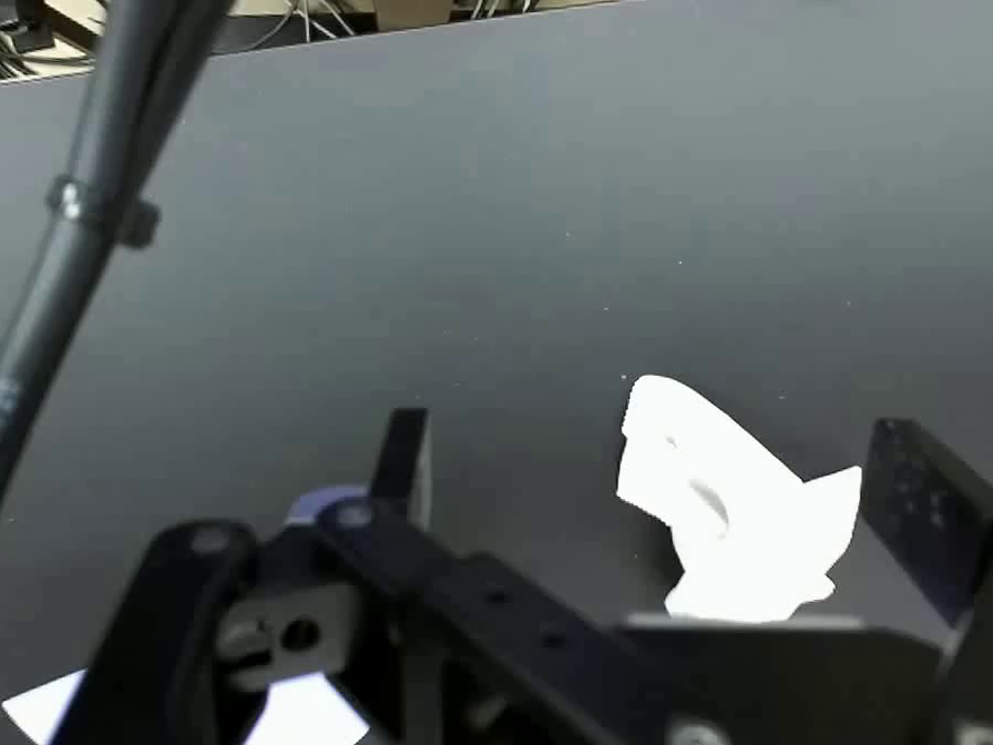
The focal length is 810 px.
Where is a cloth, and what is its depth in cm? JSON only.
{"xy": [745, 511], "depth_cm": 46.5}
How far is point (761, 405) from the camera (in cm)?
50.1
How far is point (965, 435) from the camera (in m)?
0.521
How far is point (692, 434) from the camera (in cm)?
48.5
